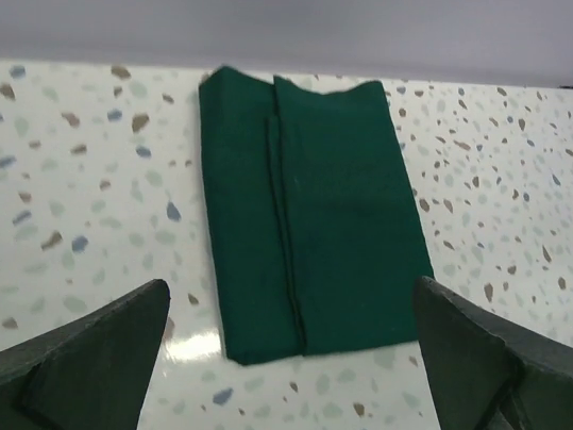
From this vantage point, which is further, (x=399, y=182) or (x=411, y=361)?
(x=399, y=182)

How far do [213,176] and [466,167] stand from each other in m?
0.372

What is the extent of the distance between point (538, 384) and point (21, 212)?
0.425 meters

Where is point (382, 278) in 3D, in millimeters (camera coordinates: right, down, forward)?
(105, 69, 448)

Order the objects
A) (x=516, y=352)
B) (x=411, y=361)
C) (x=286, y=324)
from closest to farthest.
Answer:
1. (x=516, y=352)
2. (x=286, y=324)
3. (x=411, y=361)

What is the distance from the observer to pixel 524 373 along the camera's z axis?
0.232ft

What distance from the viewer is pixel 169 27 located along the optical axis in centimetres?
45.1

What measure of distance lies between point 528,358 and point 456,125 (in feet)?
1.994

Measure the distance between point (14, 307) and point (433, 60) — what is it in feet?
1.968

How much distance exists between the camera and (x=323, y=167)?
0.476 m

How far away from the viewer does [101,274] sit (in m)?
0.385

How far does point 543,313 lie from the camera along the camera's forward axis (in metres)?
0.532

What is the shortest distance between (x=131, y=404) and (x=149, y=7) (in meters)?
0.412

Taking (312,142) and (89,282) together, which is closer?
(89,282)

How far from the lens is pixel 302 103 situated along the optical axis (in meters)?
0.494

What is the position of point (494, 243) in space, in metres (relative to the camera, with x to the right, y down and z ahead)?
(0.287, 0.039, 0.551)

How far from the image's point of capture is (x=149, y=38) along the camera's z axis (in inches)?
18.13

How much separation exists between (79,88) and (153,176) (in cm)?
12.4

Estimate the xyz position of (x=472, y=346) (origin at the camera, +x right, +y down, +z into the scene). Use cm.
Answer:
(4.3, 3.0, 9.3)

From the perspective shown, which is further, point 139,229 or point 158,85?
point 158,85

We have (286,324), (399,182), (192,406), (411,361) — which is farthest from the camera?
(399,182)

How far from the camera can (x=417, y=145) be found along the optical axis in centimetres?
57.5

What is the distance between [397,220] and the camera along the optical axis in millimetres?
480
